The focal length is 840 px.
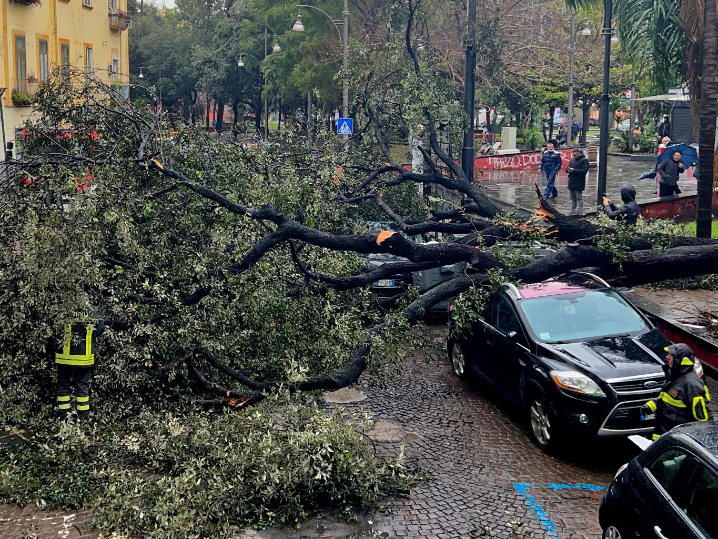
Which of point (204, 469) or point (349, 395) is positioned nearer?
point (204, 469)

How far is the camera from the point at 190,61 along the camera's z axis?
222 feet

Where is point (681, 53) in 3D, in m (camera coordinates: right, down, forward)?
(5.73, -3.83, 14.98)

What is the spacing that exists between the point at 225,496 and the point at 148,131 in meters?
4.82

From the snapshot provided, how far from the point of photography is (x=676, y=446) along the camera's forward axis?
5583 millimetres

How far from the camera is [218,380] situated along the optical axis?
8981mm

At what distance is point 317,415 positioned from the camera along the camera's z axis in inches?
306

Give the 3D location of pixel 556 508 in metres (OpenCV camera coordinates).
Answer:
(1.76, 2.13, 7.51)

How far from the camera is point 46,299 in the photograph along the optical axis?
8156 mm

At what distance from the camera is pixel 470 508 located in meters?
7.50

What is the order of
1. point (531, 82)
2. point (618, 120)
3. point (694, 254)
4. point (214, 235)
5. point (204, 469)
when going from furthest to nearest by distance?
point (618, 120), point (531, 82), point (694, 254), point (214, 235), point (204, 469)

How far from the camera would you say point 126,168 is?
9589mm

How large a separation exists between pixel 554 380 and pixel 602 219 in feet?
14.3

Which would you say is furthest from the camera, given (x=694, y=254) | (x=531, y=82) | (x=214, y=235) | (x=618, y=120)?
(x=618, y=120)

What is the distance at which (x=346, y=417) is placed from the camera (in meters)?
8.02

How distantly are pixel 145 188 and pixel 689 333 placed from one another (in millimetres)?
7373

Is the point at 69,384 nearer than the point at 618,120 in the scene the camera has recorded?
Yes

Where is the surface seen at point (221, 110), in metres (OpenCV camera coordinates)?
(-12.04, -13.90, 73.66)

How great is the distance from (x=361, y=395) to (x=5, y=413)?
14.1 ft

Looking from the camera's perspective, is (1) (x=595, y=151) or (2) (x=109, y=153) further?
(1) (x=595, y=151)

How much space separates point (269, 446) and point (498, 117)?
6801cm

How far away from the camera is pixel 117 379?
8769 mm

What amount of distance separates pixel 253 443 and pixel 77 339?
2.24 meters
